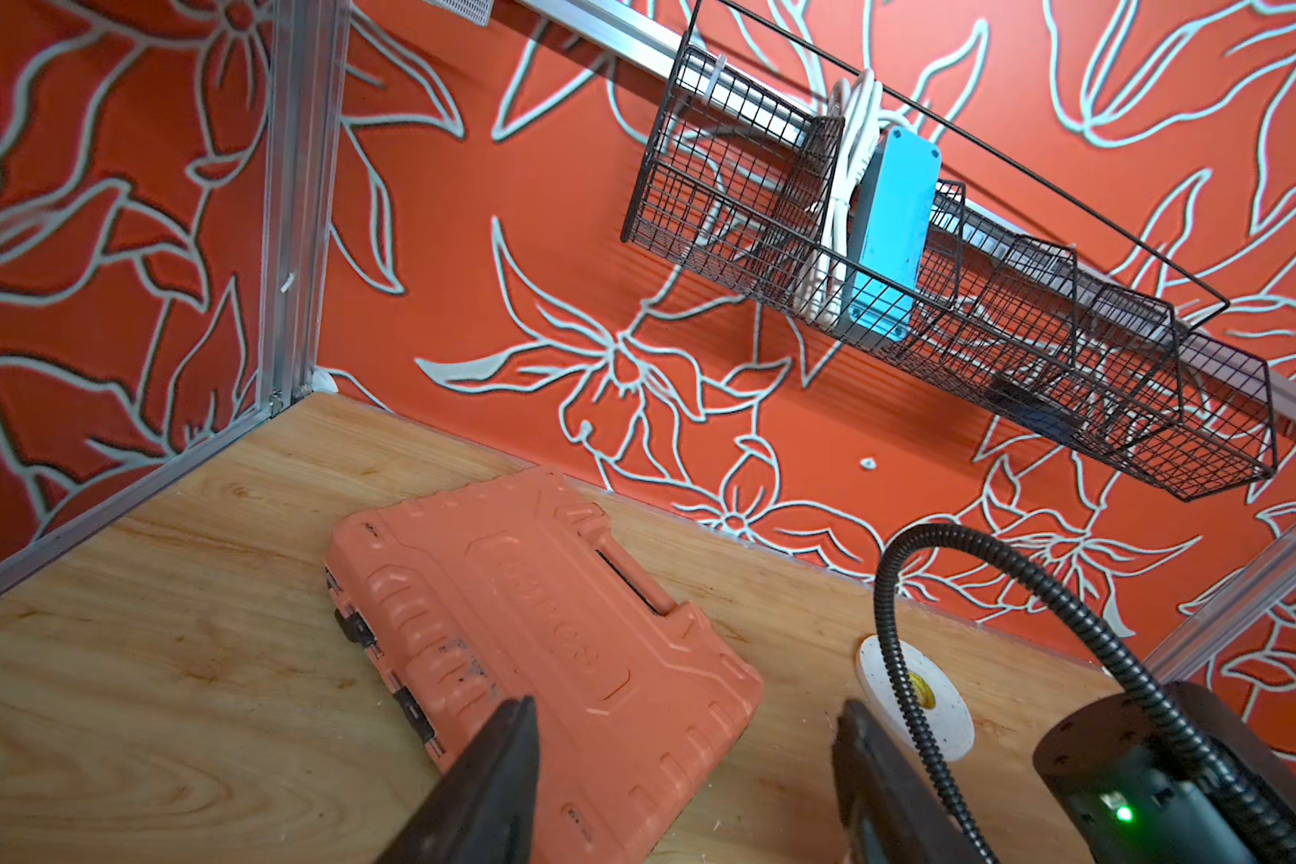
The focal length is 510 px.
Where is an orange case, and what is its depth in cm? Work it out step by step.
Pixel: (504, 600)
Edges: (427, 498), (674, 819)
Span in pixels = sqrt((674 - 427)^2 + (819 - 498)^2) = 405 px
Actual span ≈ 26.0 cm
Distance = focal length * actual span / span in pixels = 510 * 26.0 / 405 = 32.7 cm
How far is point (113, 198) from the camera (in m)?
0.316
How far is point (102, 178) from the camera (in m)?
0.307
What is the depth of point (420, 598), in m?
0.308
